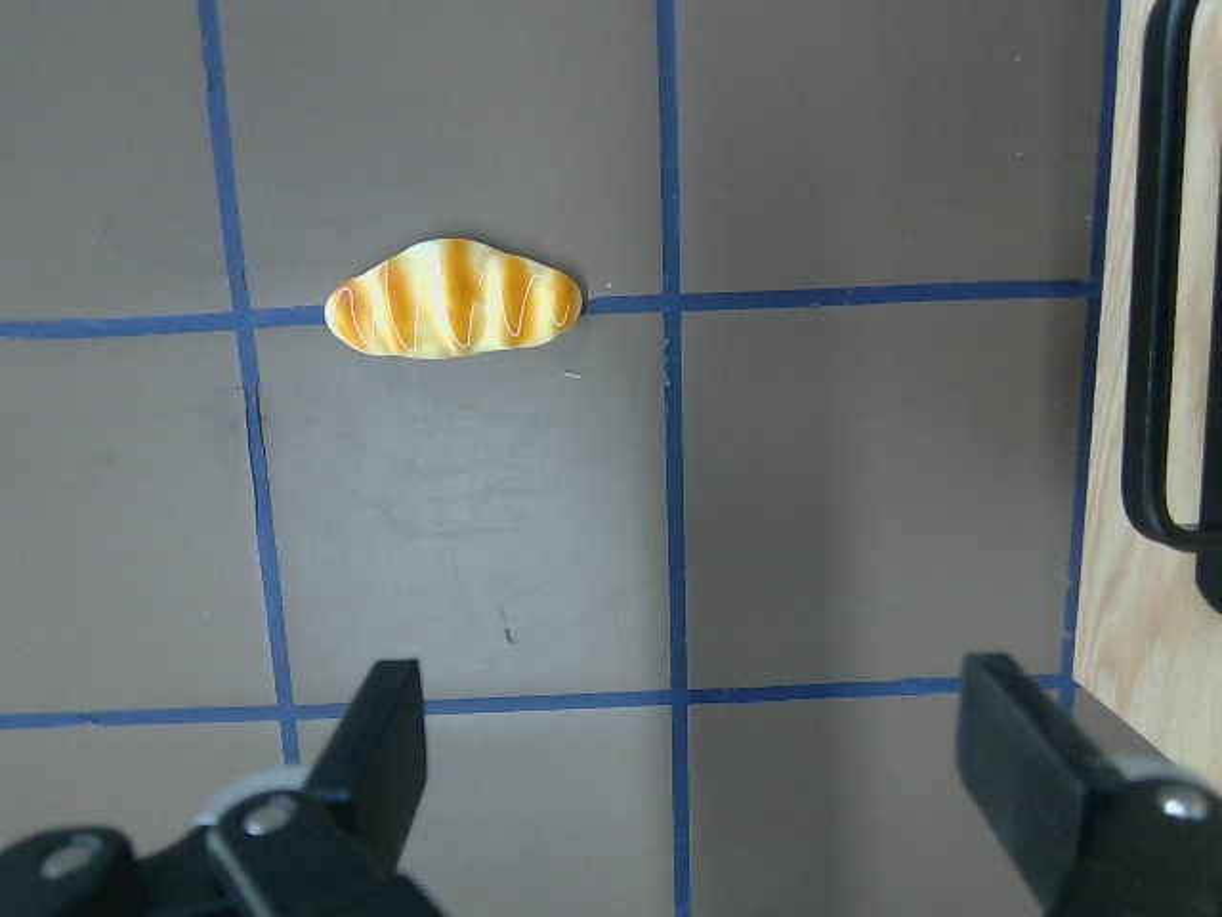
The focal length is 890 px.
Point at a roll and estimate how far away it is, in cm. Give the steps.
Pixel: (457, 302)
Opposite edges: (326, 308), (579, 287)
Size in the image = √((579 − 326)² + (308 − 287)²) = 254 px
Real size ≈ 13.5 cm
Distance = focal length × real size ÷ size in the image = 890 × 13.5 ÷ 254 = 47.3 cm
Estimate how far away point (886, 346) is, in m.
0.509
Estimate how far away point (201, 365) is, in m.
0.506
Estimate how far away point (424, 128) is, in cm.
48.2
